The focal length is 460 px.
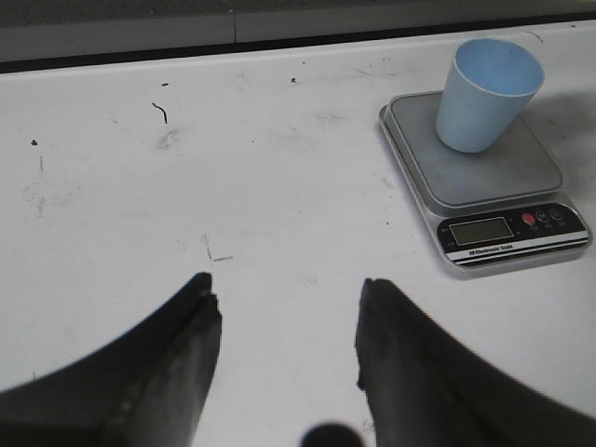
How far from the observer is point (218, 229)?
41.1 centimetres

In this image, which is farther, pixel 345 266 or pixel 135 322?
pixel 345 266

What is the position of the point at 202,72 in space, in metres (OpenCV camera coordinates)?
(-0.112, -0.152, 0.534)

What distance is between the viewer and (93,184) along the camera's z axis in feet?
1.41

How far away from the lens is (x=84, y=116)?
47.8 cm

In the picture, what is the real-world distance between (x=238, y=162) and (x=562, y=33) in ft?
1.64

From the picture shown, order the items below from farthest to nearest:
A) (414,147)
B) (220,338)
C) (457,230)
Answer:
(414,147) > (457,230) > (220,338)

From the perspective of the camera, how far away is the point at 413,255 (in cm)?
41.1

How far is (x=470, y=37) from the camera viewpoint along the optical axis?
614 mm

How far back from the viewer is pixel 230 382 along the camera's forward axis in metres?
0.34

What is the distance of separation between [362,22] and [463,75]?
0.25 metres

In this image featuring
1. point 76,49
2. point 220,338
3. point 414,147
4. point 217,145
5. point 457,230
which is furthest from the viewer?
point 76,49

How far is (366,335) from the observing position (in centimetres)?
11.8

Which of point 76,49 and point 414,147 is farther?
point 76,49

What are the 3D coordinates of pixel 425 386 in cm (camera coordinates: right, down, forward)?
(2.3, 3.3, 8.2)

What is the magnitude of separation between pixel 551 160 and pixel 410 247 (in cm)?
16.6

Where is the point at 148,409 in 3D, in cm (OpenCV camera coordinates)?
(-2.4, 3.2, 7.2)

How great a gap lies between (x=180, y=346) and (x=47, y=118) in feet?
1.52

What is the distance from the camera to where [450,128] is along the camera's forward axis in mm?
420

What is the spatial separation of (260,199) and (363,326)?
320 mm

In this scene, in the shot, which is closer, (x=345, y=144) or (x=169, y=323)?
(x=169, y=323)

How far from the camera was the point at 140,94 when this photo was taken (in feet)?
1.65

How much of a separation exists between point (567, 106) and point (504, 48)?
20.1cm
